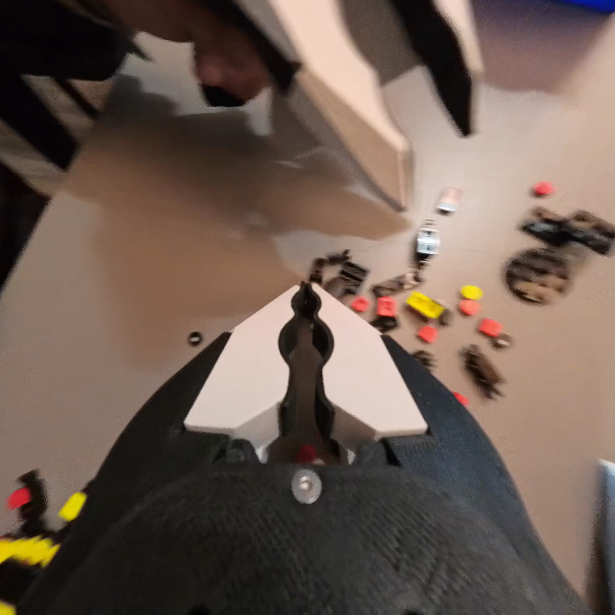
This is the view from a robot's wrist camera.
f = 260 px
Q: depth from camera for the spot at pixel (134,551)
A: Around 4 cm.
Q: Check whether the spot at pixel (83,231) lies at a greater depth than the spot at pixel (567,360). Reply YES or NO.
A: YES.
Q: Roughly how far is the spot at pixel (83,231) from the spot at pixel (357,161) in the actual scene?
A: About 19 cm apart.
Q: Estimate the true distance between the spot at pixel (134,551) and the spot at pixel (270,529).
A: Around 2 cm.
